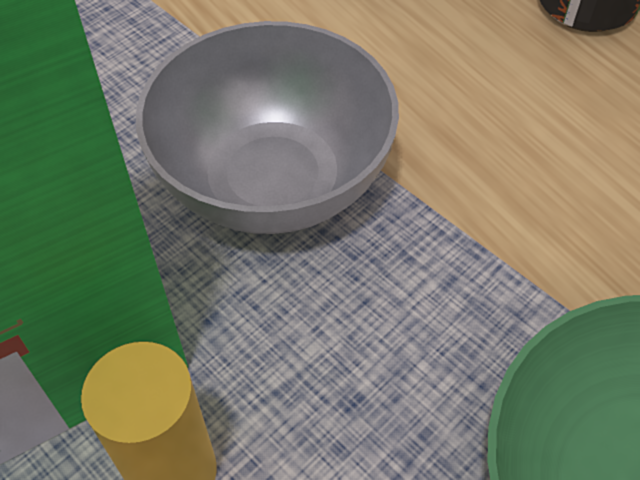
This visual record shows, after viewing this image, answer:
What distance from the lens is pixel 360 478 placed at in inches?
12.32

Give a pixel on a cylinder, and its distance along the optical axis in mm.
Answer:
(148, 414), 248 mm

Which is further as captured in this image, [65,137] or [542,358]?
[542,358]

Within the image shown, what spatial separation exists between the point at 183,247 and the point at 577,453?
0.642ft

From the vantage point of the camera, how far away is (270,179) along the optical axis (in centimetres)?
39.5

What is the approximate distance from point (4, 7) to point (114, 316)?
0.134 metres

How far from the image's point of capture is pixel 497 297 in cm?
36.0

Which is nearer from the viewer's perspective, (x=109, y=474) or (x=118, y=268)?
(x=118, y=268)

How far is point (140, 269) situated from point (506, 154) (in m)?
0.219

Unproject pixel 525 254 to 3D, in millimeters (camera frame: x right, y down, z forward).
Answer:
(98, 7, 376)

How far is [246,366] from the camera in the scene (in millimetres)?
341

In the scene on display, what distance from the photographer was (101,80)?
1.449 ft

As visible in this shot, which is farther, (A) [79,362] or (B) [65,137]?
(A) [79,362]

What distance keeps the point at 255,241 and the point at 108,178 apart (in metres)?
0.152

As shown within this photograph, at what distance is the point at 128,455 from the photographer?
252mm

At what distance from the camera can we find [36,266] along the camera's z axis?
24.2cm

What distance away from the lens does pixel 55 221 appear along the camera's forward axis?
23.2cm

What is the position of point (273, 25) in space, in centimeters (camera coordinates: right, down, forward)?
(-2.3, -10.7, 39.5)
